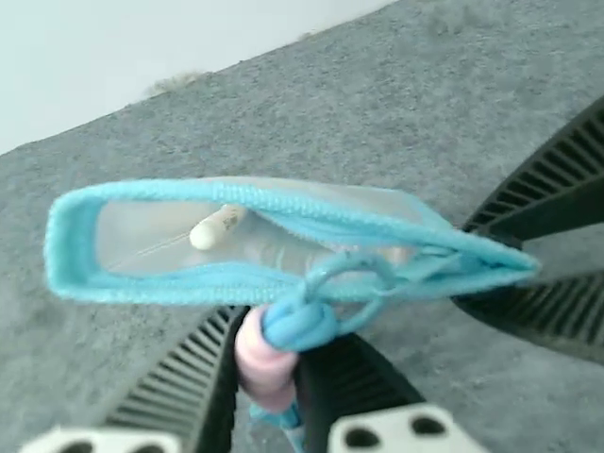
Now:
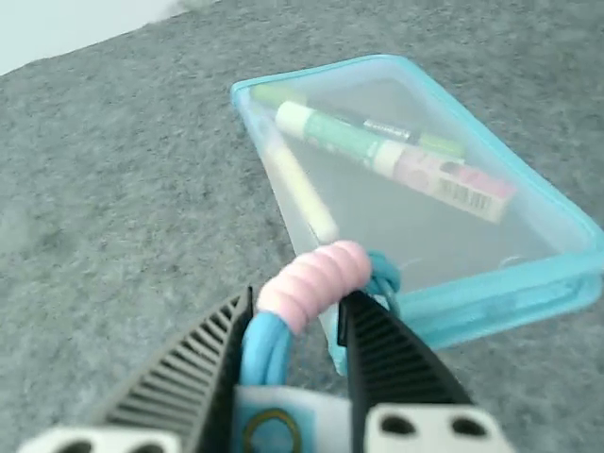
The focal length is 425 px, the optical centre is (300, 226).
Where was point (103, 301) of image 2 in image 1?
[93, 370]
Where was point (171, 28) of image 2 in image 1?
[150, 108]
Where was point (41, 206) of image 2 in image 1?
[31, 282]
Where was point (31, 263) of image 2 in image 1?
[23, 338]
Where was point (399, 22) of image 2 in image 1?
[354, 93]
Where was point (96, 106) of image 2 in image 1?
[82, 184]
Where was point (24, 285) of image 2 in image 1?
[17, 359]
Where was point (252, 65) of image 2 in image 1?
[225, 138]
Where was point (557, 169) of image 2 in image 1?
hidden
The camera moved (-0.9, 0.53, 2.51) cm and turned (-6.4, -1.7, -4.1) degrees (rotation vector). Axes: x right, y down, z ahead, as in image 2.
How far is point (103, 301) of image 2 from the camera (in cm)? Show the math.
Match in image 1: (93, 370)
Lens distortion: small
With the camera's turn undone = (93, 370) rotated by (6.4, 1.7, 4.1) degrees = (106, 303)
Parallax in x = 106 - 103 = 3 px, too small to triangulate
Estimated depth ≈ 23.7 cm
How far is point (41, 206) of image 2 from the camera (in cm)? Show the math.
Match in image 1: (31, 282)
Lens distortion: small
With the camera's turn undone = (31, 282) rotated by (6.4, 1.7, 4.1) degrees = (48, 215)
Parallax in y = 215 - 206 = 9 px, too small to triangulate
Estimated depth ≈ 28.7 cm
